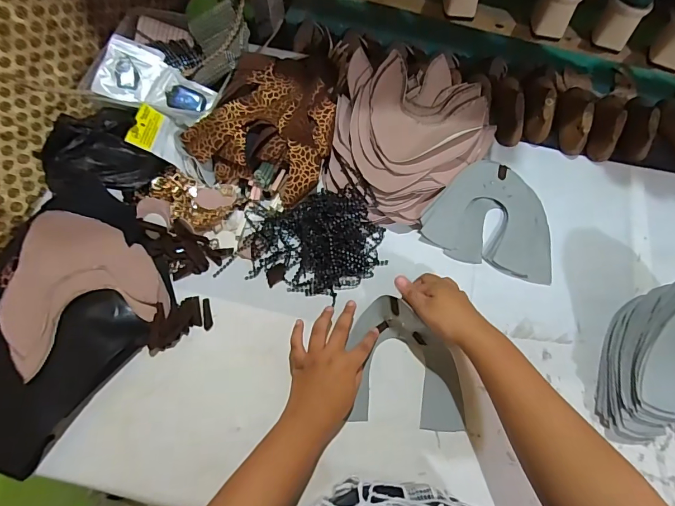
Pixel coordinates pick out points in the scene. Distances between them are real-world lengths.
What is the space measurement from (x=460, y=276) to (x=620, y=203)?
294 millimetres

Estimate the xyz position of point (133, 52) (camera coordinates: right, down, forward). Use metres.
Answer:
(-0.297, -0.296, 0.598)

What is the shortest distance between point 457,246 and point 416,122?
19.3cm

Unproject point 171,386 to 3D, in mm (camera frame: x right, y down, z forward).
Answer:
(-194, 158, 477)

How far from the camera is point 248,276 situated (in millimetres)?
529

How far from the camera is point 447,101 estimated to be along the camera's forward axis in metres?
0.580

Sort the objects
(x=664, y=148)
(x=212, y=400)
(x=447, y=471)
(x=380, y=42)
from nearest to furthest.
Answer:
(x=447, y=471) < (x=212, y=400) < (x=664, y=148) < (x=380, y=42)

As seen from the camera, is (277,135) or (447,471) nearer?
(447,471)

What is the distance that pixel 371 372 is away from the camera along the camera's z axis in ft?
1.550

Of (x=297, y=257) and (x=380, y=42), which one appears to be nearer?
(x=297, y=257)

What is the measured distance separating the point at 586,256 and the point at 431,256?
22.5 cm

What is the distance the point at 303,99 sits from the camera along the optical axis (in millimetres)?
553

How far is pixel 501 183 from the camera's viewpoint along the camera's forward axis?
57.3cm

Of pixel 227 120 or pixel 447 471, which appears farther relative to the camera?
pixel 227 120

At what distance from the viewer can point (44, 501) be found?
87.5 centimetres

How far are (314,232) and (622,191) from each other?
48.0 centimetres

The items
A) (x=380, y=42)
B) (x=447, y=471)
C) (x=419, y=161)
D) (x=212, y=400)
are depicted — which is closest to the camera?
(x=447, y=471)

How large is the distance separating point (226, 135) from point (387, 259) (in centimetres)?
27.6

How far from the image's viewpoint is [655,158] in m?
0.607

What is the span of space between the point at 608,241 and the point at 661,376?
20.9cm

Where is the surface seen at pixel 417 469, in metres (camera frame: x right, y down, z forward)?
(0.089, 0.240, 0.426)

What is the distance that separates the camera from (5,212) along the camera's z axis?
0.611 metres

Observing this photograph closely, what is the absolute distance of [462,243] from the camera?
1.773ft
